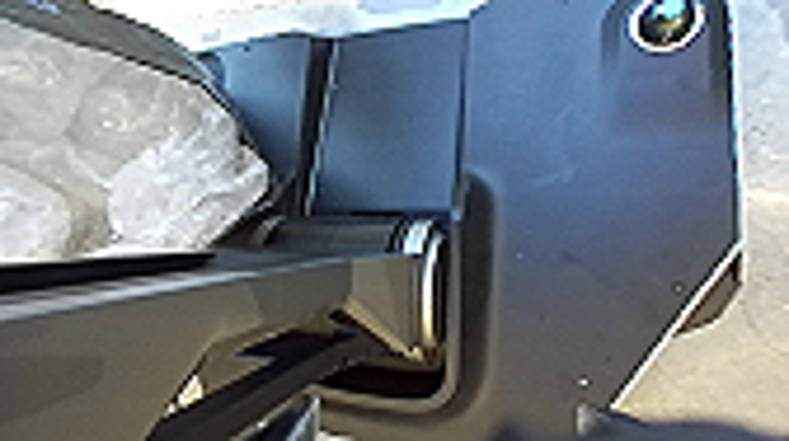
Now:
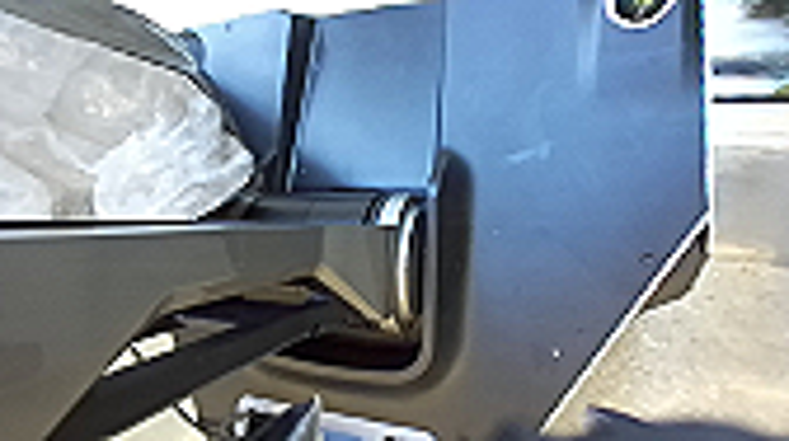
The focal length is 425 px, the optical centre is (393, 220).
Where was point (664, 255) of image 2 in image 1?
[697, 283]
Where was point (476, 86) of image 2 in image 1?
[498, 110]
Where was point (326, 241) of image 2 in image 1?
[353, 276]
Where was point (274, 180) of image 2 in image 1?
[293, 204]
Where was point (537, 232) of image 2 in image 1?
[562, 258]
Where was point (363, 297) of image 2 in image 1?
[391, 330]
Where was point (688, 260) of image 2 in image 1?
[720, 288]
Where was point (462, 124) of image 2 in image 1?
[484, 148]
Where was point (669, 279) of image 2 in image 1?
[702, 306]
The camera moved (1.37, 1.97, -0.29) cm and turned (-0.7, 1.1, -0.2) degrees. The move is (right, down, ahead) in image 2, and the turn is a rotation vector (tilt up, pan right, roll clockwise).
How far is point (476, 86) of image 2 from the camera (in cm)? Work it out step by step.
Match in image 1: (498, 110)
Lens distortion: small
Without the rotation = (498, 110) rotated by (0.7, -1.1, 0.2) degrees = (490, 105)
Shift in y = 105 − 86 = 19 px
Pixels from centre = 105 − 220 = -115 px
Depth = (focal length × move down − pixels from centre × move ahead) ÷ shift = (425 × 1.97 − (-115) × (-0.29)) ÷ 19 = (837.25 − 33.35) ÷ 19 = 803.9 ÷ 19 = 42.3 cm
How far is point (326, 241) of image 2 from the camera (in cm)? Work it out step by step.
Match in image 1: (353, 276)
Lens distortion: small
Without the rotation = (353, 276) rotated by (0.7, -1.1, 0.2) degrees = (345, 271)
Shift in y = 271 − 241 = 30 px
Pixels from centre = 271 − 220 = 51 px
Depth = (focal length × move down − pixels from centre × move ahead) ÷ shift = (425 × 1.97 − 51 × (-0.29)) ÷ 30 = (837.25 − (-14.79)) ÷ 30 = 852.04 ÷ 30 = 28.4 cm
